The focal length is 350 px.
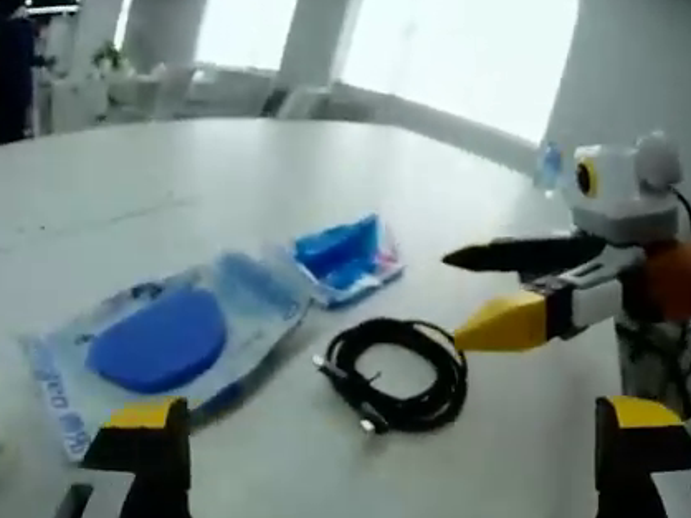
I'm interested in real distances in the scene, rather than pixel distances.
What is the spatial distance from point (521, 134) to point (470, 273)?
1963 millimetres

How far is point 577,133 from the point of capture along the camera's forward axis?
168.2 cm

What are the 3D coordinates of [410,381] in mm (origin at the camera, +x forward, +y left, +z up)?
(249, -47, -92)

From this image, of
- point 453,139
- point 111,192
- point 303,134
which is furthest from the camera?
point 453,139

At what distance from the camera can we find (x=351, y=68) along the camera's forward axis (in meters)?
2.572

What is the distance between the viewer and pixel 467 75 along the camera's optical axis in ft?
6.698

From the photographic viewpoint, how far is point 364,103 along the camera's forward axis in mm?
2542

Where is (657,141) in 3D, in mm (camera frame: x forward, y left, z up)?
(144, -191, 74)

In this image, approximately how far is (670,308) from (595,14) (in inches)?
92.07

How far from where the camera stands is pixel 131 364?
0.617ft

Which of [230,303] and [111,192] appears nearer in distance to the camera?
[230,303]

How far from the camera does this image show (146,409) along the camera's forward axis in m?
0.083

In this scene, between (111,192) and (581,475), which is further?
(111,192)

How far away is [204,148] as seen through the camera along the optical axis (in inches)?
27.63

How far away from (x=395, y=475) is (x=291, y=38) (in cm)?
335.9

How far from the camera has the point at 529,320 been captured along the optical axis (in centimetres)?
14.6

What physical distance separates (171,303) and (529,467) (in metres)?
0.286

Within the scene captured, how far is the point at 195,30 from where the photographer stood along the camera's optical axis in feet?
11.418

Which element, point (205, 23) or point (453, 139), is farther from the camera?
point (205, 23)

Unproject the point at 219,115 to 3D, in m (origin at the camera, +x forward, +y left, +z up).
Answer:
(2.520, 1.041, 1.132)

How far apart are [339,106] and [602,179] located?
9.017 ft

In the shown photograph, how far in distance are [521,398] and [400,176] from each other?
0.649 meters

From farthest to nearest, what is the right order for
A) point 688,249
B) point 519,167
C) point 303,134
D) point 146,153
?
point 519,167
point 303,134
point 146,153
point 688,249
